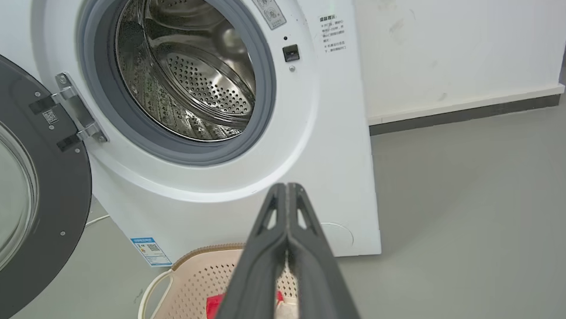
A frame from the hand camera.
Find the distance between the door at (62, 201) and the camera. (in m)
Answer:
0.498 m
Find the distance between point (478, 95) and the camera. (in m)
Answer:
0.984 m
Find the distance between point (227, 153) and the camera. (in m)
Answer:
0.551 m
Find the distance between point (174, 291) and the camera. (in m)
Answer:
0.570 m
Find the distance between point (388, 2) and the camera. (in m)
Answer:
0.884 m
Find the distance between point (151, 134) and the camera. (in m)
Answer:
0.590 m
